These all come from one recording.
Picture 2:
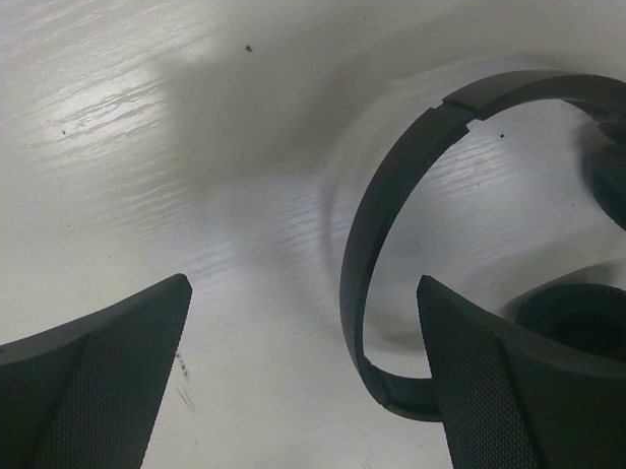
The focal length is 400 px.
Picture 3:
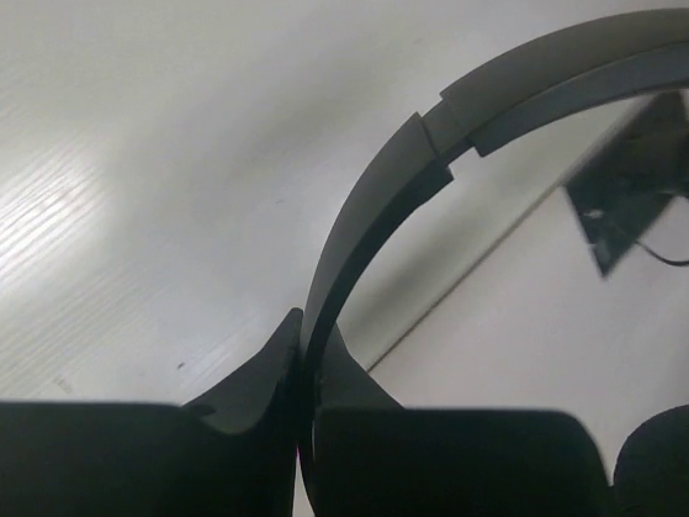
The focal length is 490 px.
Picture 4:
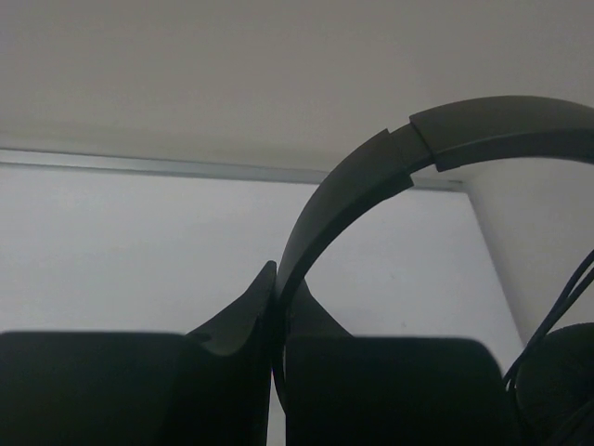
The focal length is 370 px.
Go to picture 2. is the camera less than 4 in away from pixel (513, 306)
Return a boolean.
false

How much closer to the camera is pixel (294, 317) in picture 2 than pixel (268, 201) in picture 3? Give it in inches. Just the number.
6.2

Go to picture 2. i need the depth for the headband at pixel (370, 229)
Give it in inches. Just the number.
5.5

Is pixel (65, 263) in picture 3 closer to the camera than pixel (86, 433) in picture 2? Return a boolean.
false

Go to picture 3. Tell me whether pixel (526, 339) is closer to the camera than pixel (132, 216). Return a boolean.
false

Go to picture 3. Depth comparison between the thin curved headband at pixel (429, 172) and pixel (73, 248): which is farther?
pixel (73, 248)

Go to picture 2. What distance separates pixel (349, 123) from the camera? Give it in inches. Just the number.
6.5

